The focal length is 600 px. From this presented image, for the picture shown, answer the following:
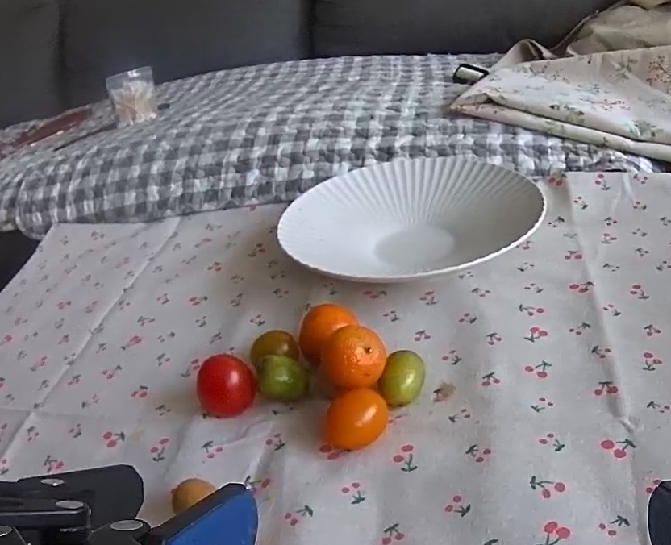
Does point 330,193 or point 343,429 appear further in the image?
point 330,193

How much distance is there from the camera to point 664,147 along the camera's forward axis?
1.740ft

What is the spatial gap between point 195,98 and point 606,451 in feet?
2.718

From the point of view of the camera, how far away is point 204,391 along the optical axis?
35.8 cm

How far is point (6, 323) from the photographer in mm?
536

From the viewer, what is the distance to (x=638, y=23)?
28.61 inches

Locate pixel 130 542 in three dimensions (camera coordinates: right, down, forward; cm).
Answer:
(-3.4, 4.0, 8.4)

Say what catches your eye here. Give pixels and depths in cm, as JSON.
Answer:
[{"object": "bowl", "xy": [333, 205], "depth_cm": 54.1}]

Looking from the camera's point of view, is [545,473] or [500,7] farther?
[500,7]

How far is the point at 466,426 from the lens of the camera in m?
0.316

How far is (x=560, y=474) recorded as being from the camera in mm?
274

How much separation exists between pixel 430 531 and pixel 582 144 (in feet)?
1.446

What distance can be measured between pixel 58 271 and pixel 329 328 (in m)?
0.388

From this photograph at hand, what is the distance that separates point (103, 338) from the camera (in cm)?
48.0

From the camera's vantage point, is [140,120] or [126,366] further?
[140,120]

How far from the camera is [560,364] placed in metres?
0.347

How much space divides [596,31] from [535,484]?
716mm

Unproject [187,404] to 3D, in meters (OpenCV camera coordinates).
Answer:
(-0.100, 0.084, 0.386)
